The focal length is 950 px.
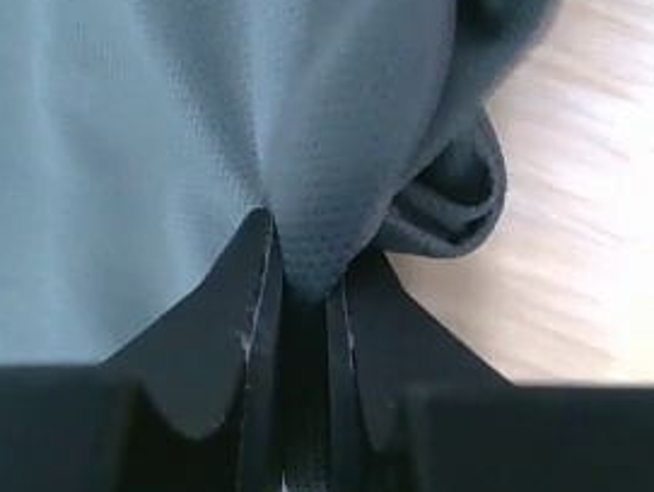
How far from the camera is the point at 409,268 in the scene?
0.707ft

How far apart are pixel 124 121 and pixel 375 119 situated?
0.088 meters

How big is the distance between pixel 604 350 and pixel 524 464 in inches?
7.44

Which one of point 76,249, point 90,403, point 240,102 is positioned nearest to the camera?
point 90,403

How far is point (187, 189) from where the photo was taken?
0.636 feet

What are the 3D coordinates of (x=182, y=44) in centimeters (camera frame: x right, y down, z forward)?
(-2.8, -3.9, 18.1)

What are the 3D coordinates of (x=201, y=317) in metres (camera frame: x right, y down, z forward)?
(-0.013, 0.007, 0.100)

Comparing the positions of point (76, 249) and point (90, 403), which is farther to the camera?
point (76, 249)

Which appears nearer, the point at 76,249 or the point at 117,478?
the point at 117,478

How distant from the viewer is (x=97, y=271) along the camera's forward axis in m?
0.220

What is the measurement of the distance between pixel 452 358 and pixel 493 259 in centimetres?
12.2

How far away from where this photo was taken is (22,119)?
20.9cm

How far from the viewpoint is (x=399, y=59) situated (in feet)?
0.414

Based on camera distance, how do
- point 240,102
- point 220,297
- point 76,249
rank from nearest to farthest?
point 220,297
point 240,102
point 76,249

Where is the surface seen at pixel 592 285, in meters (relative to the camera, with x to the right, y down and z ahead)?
(0.057, 0.008, 0.207)

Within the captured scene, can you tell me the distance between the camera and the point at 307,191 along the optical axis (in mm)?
124

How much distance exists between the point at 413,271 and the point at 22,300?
3.76 inches

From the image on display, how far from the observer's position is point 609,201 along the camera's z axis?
0.641ft

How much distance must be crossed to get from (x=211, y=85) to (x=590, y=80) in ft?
0.242

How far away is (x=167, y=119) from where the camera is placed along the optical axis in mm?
189

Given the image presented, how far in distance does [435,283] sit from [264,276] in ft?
0.351

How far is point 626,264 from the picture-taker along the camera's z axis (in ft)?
0.664

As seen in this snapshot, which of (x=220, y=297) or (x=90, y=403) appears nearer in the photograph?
(x=90, y=403)
